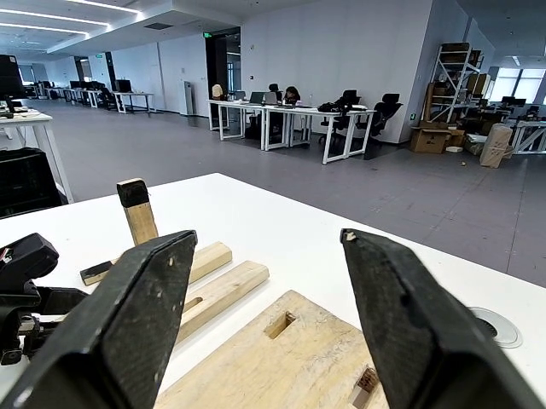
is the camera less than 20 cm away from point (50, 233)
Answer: no
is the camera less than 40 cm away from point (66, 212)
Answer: no
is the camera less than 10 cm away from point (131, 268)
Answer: yes
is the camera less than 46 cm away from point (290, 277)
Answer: yes
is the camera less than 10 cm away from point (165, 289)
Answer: yes
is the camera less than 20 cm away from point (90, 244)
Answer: no
